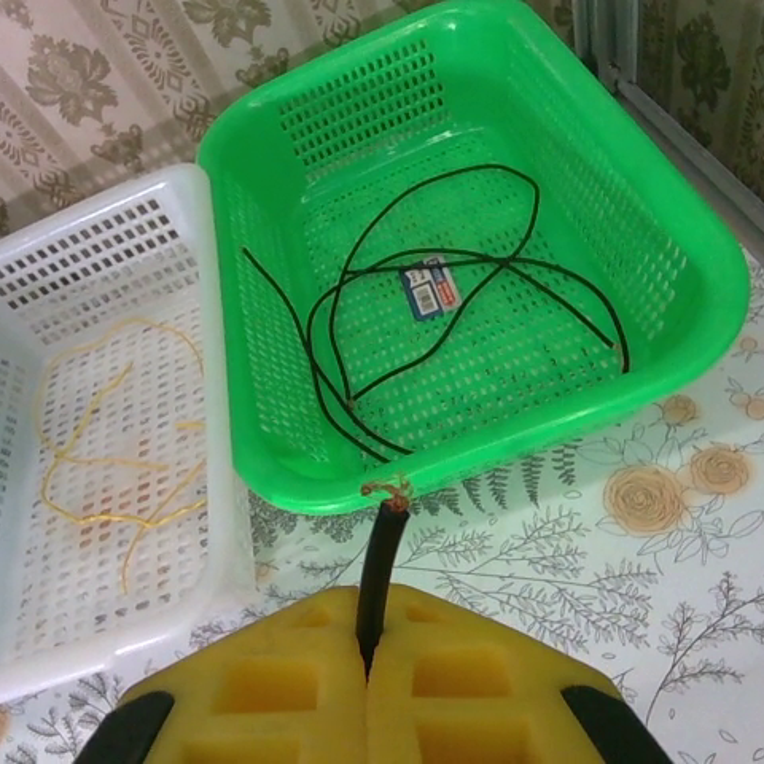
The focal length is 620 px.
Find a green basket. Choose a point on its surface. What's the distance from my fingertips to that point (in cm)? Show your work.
Where the fingertips would meet: at (365, 618), depth ~ 9.3 cm
Green basket: at (527, 424), depth ~ 27.1 cm
Ahead = object depth - fingertip depth = 27.1 - 9.3 = 17.8 cm
Right of the fingertips ~ 7.3 cm
Down from the fingertips ~ -1.7 cm
Total distance = sqrt(ahead**2 + right**2 + down**2) = sqrt(17.8**2 + 7.3**2 + (-1.7)**2) = 19.3 cm
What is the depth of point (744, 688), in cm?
27.5
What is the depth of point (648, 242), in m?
0.334
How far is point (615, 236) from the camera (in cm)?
37.1
